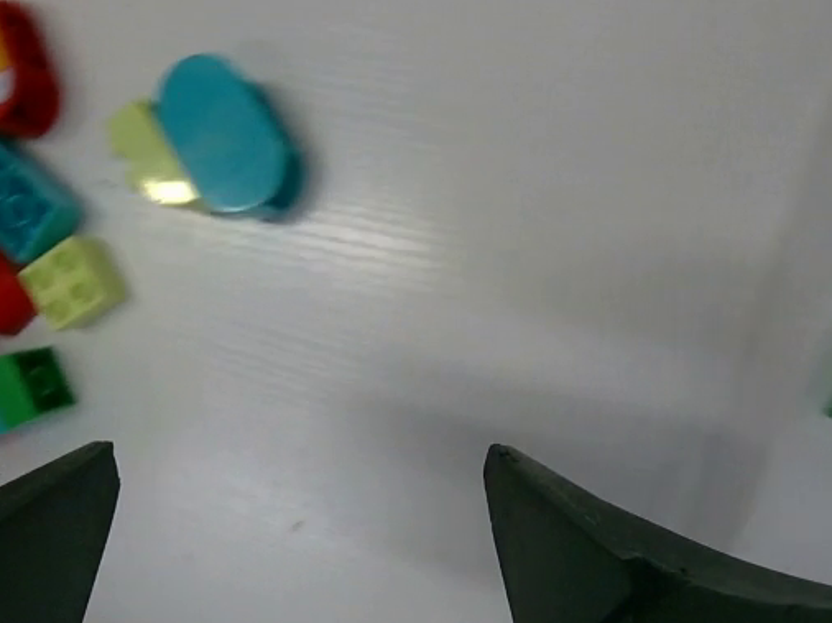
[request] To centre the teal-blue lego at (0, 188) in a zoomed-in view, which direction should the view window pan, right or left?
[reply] left
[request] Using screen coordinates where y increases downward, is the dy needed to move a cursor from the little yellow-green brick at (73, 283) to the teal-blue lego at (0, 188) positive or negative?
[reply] negative
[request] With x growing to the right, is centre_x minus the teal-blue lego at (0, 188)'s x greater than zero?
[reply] yes
